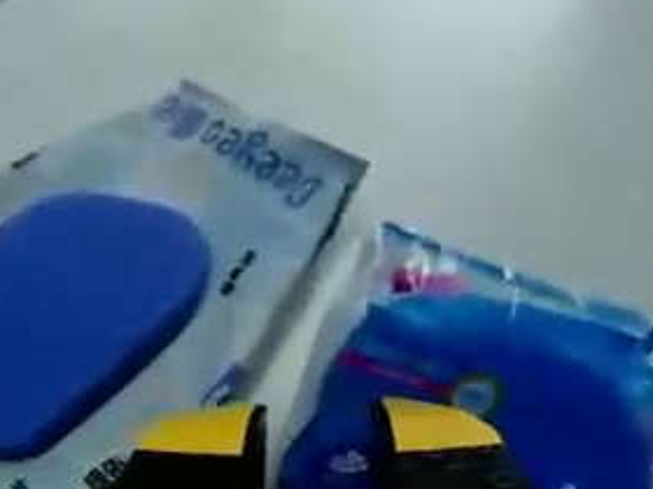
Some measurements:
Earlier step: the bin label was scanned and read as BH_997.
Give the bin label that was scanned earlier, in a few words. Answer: BH_997
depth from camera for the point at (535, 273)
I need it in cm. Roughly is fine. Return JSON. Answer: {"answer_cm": 20}
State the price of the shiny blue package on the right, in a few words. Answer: Can't tell from the photo.
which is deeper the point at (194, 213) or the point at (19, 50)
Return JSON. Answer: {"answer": "point at (19, 50)"}
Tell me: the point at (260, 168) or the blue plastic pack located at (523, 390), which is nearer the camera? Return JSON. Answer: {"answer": "blue plastic pack located at (523, 390)"}
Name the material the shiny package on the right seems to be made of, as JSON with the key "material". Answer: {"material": "plastic"}
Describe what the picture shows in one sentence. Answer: Two packages, one pale with a large blue rounded shape and one mostly blue and shiny, lie on a pale surface in front of a gripper with yellow-and-black fingertips.
